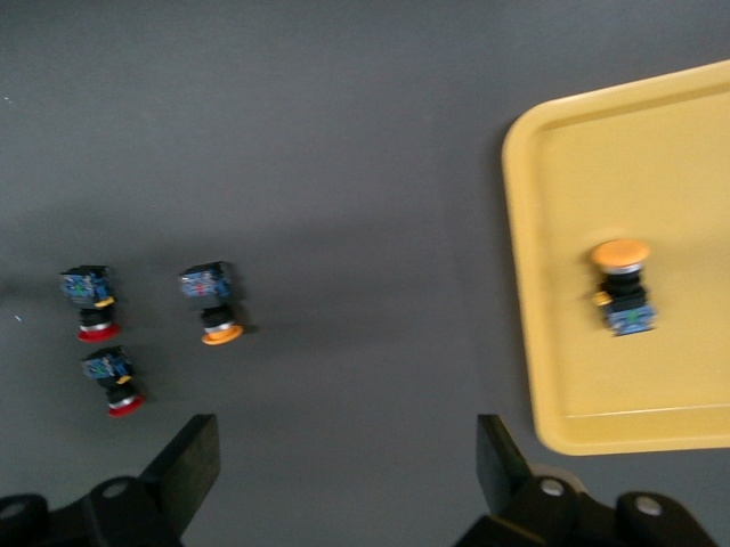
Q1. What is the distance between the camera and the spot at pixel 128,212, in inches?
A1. It's roughly 17.5 inches from the lens.

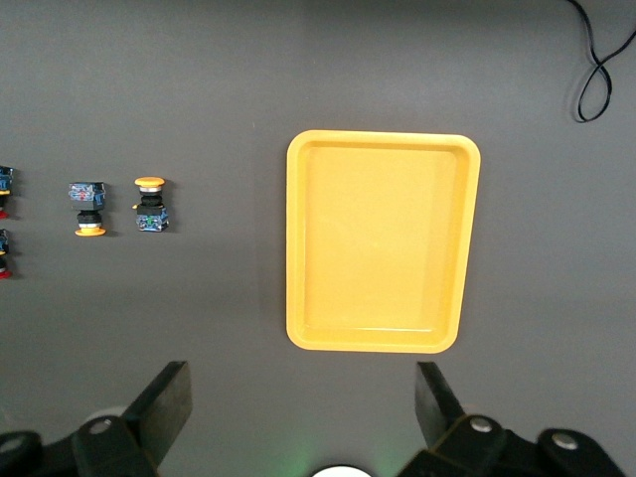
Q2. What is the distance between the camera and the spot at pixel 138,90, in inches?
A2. It's roughly 21.2 inches from the lens.

